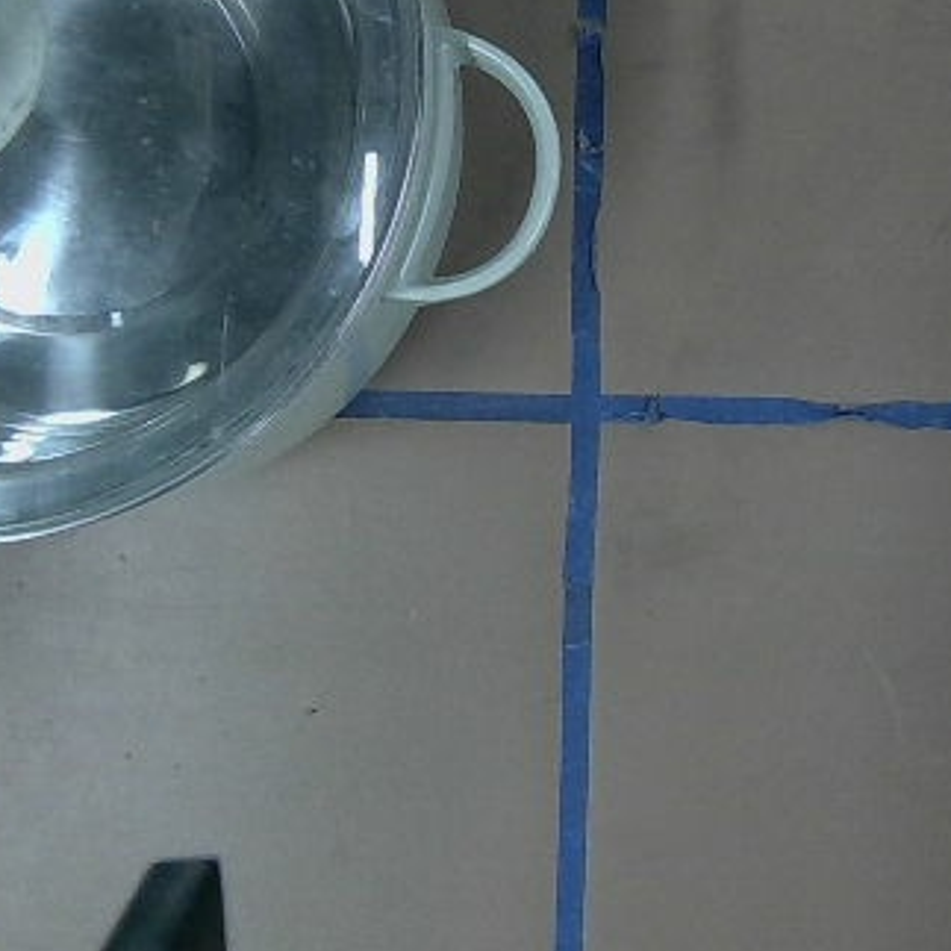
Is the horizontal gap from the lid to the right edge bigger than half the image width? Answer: Yes
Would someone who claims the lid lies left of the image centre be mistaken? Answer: No
